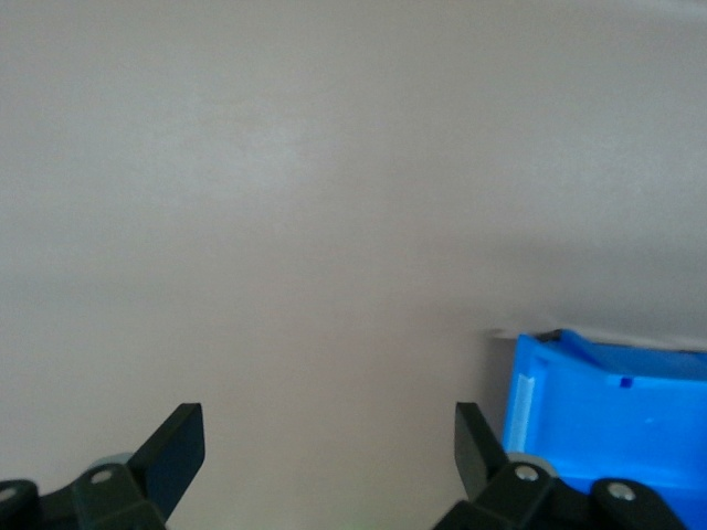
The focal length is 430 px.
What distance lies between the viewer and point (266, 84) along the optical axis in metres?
0.561

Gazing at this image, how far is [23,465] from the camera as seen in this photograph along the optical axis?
68.6cm

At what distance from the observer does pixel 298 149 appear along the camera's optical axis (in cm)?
57.3

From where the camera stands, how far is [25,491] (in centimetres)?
9.7

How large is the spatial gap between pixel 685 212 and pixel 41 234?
0.888m

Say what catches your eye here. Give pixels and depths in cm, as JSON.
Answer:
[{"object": "blue bin", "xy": [619, 419], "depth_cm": 59.6}]

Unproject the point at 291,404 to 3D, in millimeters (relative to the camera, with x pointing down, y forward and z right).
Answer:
(200, 633, -97)

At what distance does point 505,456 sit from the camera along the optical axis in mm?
116

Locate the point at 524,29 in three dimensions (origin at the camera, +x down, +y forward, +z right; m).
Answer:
(-0.299, 0.526, 0.208)

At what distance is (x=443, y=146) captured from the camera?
0.558 meters

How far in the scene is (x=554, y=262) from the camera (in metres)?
0.571

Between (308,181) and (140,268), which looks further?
(140,268)

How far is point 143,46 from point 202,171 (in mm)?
179

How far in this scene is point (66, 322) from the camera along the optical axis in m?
0.639

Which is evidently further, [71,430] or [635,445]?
[71,430]

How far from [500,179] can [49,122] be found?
62.5 centimetres

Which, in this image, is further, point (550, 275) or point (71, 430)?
point (71, 430)

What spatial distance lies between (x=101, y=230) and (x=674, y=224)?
78.3 centimetres
